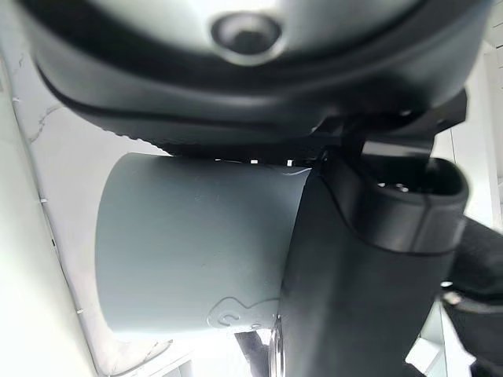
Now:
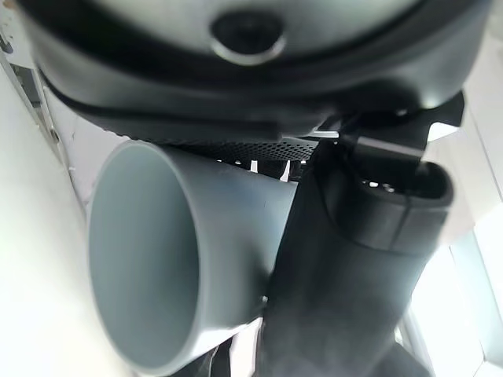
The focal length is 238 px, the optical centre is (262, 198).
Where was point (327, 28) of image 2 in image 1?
on the gripper
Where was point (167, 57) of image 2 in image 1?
on the gripper
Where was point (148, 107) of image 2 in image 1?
on the gripper
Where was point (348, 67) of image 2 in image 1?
on the gripper
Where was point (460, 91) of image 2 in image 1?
on the gripper
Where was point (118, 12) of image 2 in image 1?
on the gripper
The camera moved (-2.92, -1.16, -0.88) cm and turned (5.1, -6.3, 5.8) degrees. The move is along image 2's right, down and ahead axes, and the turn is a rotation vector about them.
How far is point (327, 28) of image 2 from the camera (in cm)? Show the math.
Match in image 1: it moves with the camera, so can't triangulate
Estimated depth ≈ 4.1 cm
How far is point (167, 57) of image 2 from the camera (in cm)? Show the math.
Match in image 1: it moves with the camera, so can't triangulate
Estimated depth ≈ 4.5 cm
